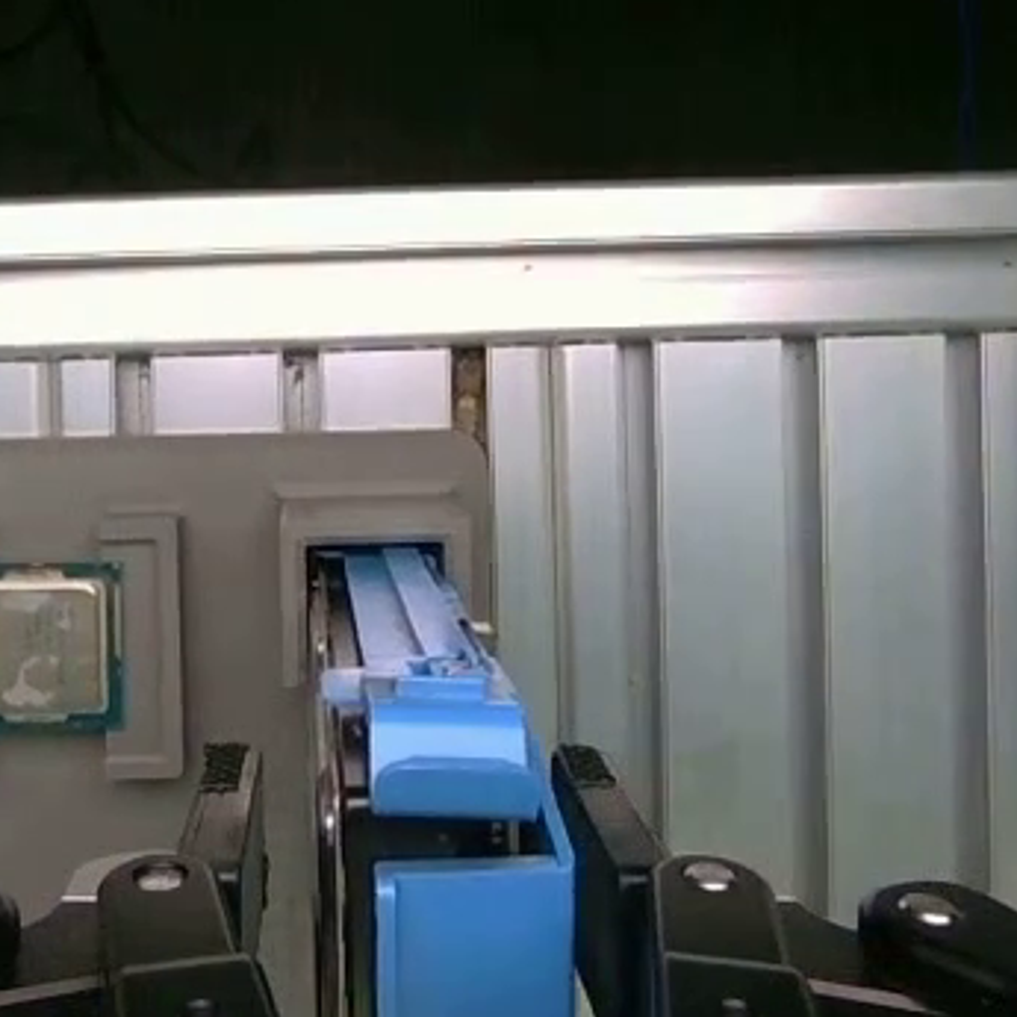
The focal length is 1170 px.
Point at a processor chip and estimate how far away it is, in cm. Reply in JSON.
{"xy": [36, 644], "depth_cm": 25.8}
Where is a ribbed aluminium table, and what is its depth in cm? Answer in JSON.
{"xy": [879, 502], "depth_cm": 28.1}
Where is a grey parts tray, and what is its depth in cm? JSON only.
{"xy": [228, 479], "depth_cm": 27.1}
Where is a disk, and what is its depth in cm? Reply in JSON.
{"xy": [455, 921], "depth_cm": 11.7}
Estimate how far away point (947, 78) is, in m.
1.125
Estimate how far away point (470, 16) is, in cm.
111.5
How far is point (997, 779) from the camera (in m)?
0.281
